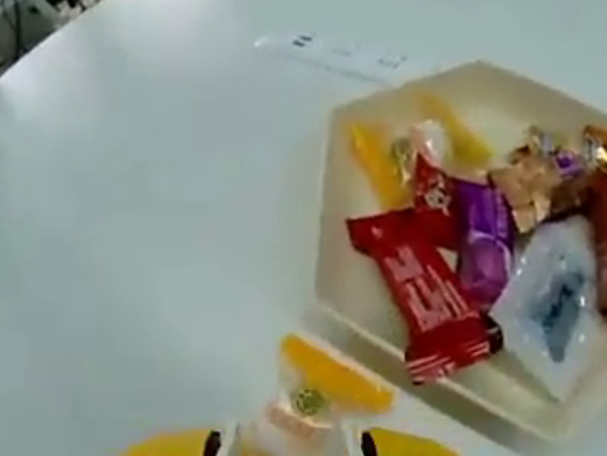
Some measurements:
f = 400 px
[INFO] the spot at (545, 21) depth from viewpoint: 318 mm.
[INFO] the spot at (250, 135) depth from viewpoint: 265 mm.
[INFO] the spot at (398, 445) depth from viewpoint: 89 mm.
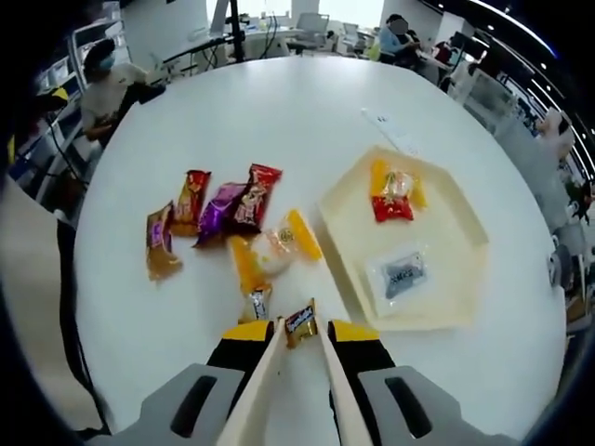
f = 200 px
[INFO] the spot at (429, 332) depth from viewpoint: 147 mm.
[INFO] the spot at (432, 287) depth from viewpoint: 159 mm.
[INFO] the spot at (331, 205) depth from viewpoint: 195 mm.
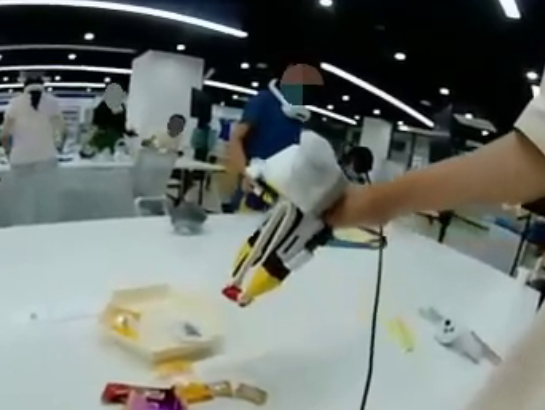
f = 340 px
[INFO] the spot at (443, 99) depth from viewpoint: 5508 mm.
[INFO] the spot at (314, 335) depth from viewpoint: 595 mm.
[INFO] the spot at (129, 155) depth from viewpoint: 2988 mm.
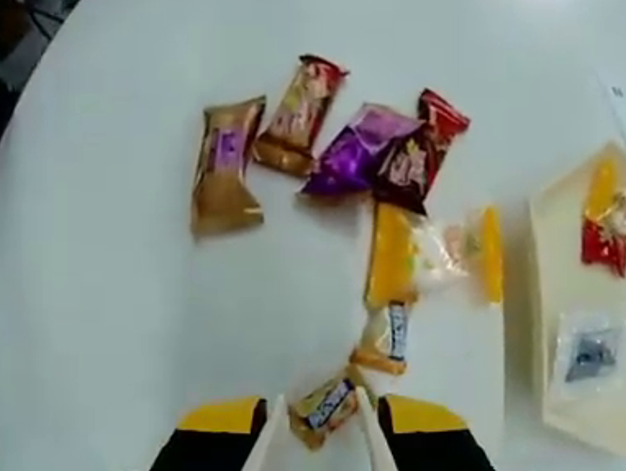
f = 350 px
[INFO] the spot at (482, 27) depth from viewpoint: 245 mm.
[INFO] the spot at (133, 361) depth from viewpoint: 160 mm.
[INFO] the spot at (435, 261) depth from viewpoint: 162 mm.
